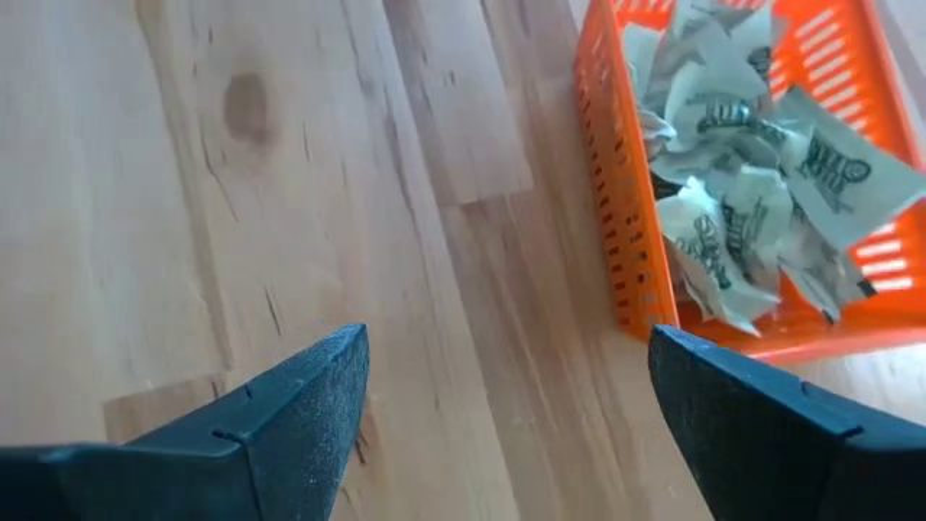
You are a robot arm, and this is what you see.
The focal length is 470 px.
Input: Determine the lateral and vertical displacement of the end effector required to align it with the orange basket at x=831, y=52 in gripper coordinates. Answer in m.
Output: Shift 0.140 m to the right and 0.069 m up.
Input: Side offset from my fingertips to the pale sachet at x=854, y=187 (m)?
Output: Estimate: 0.130 m to the right.
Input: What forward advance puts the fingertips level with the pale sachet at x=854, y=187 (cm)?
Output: Approximately 7.4 cm.
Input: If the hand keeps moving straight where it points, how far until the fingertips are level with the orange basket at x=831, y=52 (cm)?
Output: Around 11.7 cm to go.
